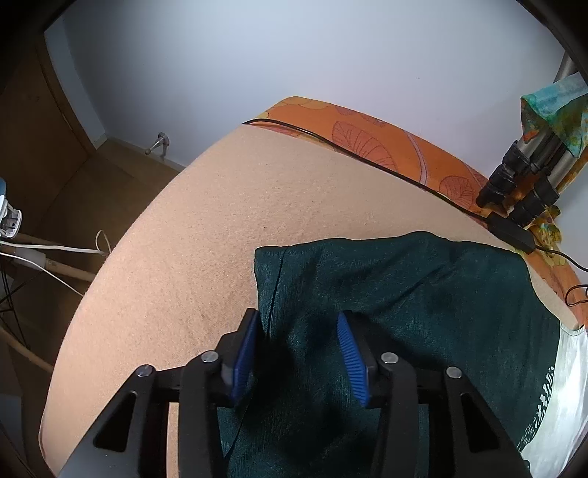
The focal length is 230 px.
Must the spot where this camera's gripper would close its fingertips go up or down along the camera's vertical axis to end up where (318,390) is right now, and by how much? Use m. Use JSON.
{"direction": "down", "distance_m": 0.030}

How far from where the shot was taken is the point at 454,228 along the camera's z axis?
0.150 metres

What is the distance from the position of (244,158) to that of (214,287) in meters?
0.115

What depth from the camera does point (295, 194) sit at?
16.2 centimetres

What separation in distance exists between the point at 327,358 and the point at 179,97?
1.681 ft

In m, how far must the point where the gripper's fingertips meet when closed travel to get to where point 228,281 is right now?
0.048

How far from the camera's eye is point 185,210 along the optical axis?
0.517 ft

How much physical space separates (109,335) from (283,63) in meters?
0.335

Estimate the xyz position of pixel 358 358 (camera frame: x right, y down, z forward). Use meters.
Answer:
(0.023, 0.038, 0.076)

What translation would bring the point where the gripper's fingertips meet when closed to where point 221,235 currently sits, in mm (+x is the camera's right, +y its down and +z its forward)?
(-52, -51, 18)

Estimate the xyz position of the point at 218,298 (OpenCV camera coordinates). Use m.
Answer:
(-0.046, 0.025, 0.129)

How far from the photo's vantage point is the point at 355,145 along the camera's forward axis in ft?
0.630

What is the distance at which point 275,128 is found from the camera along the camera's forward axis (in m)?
0.202

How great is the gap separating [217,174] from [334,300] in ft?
0.450

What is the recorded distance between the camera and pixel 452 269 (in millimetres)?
123

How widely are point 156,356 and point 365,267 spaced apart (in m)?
0.137

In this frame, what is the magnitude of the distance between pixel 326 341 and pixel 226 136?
0.201m

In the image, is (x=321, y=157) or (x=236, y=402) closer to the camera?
(x=236, y=402)

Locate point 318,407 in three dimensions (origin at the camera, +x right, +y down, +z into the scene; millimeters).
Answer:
(11, 75, 94)

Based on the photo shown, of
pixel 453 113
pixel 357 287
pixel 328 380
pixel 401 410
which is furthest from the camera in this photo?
pixel 453 113

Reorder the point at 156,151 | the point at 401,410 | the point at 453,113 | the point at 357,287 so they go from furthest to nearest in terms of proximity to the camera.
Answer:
the point at 156,151 → the point at 453,113 → the point at 357,287 → the point at 401,410

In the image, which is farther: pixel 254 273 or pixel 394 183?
pixel 394 183

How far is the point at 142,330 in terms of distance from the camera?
11.7 centimetres

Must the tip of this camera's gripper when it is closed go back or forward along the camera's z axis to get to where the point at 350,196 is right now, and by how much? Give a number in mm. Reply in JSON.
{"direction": "forward", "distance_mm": 32}

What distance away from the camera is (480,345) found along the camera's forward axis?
3.94 inches

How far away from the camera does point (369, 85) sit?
190 mm

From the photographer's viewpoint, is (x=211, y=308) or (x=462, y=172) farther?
(x=462, y=172)
